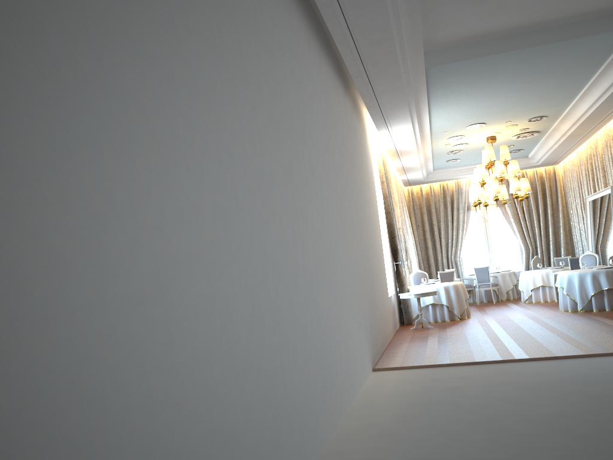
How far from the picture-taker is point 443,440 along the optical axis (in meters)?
4.15

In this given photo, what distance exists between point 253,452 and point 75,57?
211 cm

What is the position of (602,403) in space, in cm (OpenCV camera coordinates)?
(259, 152, 464)

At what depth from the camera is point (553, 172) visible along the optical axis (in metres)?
17.4

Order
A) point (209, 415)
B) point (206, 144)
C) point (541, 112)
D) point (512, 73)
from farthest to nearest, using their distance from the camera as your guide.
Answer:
point (541, 112) > point (512, 73) > point (206, 144) > point (209, 415)

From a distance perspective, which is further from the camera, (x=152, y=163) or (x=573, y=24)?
(x=573, y=24)

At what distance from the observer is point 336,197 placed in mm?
6252

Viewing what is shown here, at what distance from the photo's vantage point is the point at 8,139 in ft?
4.73

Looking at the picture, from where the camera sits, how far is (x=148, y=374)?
1952 millimetres

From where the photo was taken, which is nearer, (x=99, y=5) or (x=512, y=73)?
(x=99, y=5)

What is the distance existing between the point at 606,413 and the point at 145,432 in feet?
13.1

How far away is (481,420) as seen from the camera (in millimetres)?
4545

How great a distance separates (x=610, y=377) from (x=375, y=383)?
2554 mm

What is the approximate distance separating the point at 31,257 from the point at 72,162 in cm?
37

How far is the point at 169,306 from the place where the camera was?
7.10 feet

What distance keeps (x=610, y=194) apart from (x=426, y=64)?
679cm

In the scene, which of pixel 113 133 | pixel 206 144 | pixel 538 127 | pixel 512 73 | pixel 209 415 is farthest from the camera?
pixel 538 127

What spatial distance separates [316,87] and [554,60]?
4.68 meters

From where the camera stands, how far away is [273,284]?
11.6ft

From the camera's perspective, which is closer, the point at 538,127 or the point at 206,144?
the point at 206,144

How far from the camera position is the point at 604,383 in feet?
17.5

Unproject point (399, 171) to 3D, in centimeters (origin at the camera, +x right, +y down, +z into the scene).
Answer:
(268, -168, 1528)

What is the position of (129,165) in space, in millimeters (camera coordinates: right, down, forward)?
(-671, -246, 2008)
